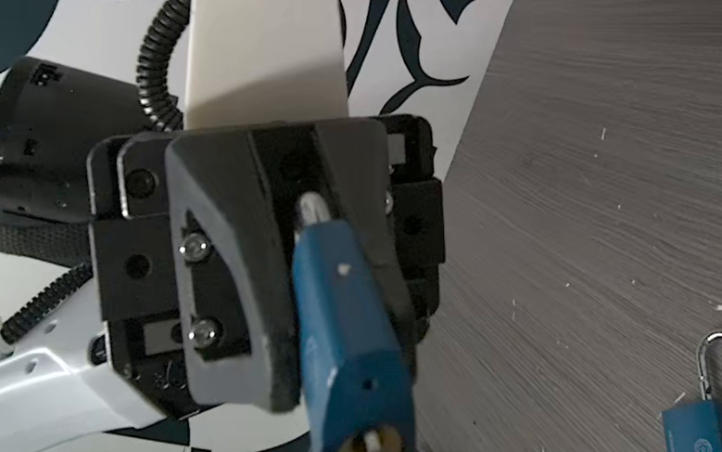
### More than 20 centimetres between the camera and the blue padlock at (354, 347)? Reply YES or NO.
NO.

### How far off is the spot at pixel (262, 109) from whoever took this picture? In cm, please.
17.6

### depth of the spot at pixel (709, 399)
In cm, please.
34.5

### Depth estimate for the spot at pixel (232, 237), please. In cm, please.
13.2

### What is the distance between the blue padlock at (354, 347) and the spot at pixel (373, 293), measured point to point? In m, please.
0.011

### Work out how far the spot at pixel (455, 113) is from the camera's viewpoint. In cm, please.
80.1

